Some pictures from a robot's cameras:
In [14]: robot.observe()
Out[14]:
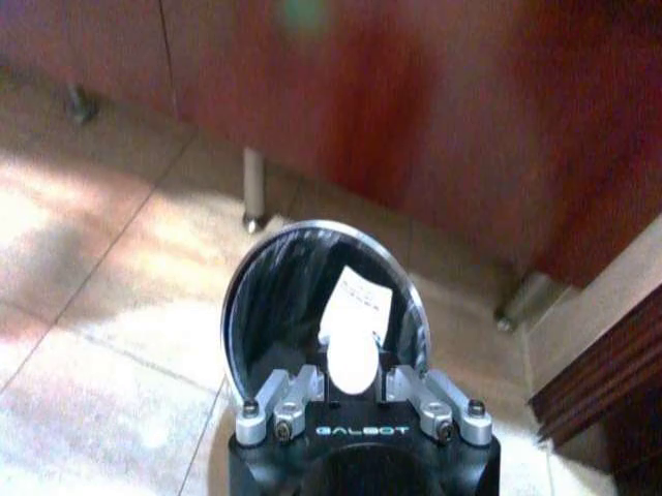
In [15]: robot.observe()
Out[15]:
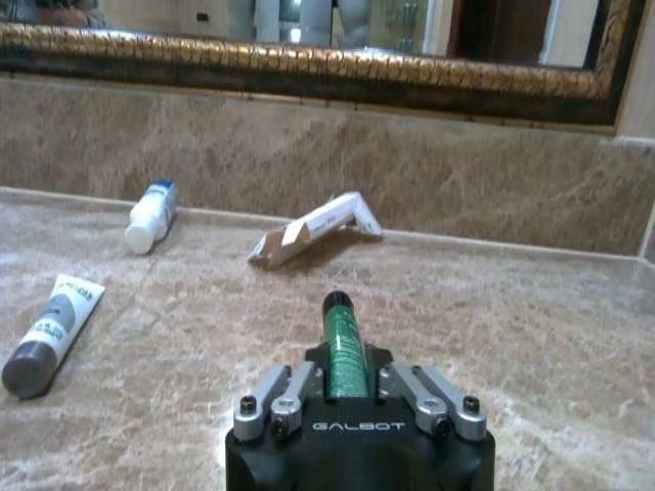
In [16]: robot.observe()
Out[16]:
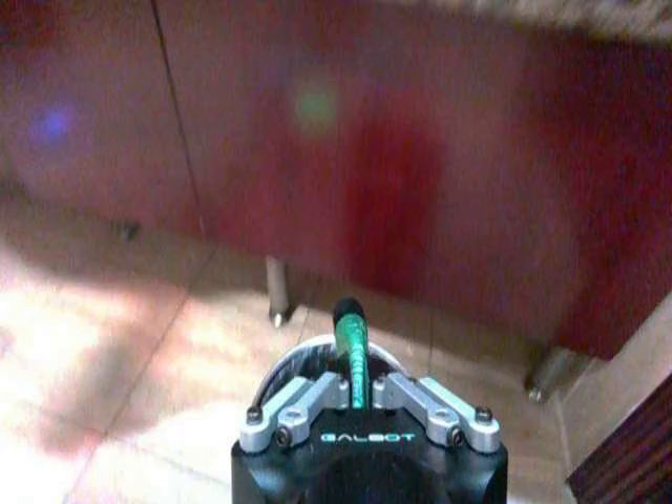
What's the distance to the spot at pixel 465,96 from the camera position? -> 427 millimeters
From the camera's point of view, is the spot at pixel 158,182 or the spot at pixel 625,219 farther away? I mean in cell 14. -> The spot at pixel 158,182
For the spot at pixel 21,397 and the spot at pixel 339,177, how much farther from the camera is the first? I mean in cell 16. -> 147 millimeters
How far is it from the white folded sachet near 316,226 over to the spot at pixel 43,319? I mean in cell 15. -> 227 millimeters
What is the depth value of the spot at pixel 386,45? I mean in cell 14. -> 454 millimeters
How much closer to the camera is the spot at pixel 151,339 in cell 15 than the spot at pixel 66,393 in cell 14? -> 283 millimeters
